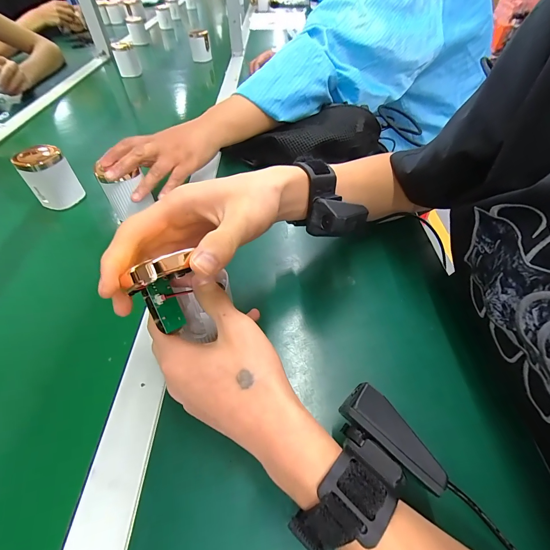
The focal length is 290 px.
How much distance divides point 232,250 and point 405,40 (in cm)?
54.3

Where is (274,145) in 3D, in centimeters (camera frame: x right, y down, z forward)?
(-0.1, -19.6, 44.7)

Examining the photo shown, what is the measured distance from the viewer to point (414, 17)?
51.2cm

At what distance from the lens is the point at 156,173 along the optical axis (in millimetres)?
379

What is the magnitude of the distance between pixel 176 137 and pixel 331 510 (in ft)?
1.38

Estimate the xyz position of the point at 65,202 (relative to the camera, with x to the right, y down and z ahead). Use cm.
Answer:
(-31.2, -10.8, 43.6)

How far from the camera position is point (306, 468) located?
16.2 cm

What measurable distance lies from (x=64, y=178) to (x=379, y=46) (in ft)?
1.76

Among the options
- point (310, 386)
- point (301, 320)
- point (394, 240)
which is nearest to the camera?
point (310, 386)

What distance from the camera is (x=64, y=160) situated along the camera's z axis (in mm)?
413

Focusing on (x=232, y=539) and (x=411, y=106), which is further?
(x=411, y=106)

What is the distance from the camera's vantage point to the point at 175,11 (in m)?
1.26

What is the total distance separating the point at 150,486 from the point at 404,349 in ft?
0.79

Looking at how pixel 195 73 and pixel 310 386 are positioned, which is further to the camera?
pixel 195 73

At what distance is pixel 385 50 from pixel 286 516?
641mm

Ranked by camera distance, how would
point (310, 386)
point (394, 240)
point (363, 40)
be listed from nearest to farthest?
point (310, 386)
point (394, 240)
point (363, 40)

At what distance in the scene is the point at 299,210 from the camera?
0.931ft

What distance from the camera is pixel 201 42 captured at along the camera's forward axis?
861mm

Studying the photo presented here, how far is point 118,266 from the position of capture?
0.18 metres

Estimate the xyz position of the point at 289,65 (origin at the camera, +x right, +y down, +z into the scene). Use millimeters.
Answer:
(21, -300, 421)

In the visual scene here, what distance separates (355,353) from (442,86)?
0.65 m

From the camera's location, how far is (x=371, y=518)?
147mm
